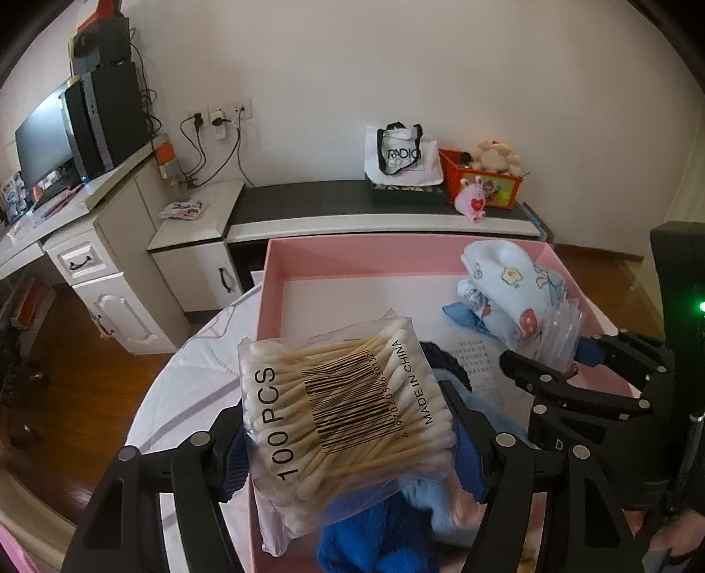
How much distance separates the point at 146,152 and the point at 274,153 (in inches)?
24.61

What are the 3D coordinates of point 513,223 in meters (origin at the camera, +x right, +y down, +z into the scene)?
(0.745, -0.305, 1.153)

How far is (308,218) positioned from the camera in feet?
3.53

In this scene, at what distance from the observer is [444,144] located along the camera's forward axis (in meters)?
1.23

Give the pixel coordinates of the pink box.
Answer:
(396, 252)

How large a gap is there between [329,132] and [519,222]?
986mm

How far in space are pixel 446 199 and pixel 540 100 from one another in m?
0.83

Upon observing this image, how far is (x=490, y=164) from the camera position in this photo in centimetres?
110.5

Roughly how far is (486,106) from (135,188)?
1.60m

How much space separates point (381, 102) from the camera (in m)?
1.10

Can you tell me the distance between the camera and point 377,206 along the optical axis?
3.803 ft

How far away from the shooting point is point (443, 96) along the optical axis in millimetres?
1064

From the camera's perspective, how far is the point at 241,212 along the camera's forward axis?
110.9 centimetres

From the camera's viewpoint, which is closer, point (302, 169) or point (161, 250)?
point (161, 250)

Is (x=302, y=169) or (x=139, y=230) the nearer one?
(x=139, y=230)

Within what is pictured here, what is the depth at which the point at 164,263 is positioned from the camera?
3.379ft

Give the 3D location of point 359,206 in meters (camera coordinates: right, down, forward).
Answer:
(0.030, -0.330, 1.153)
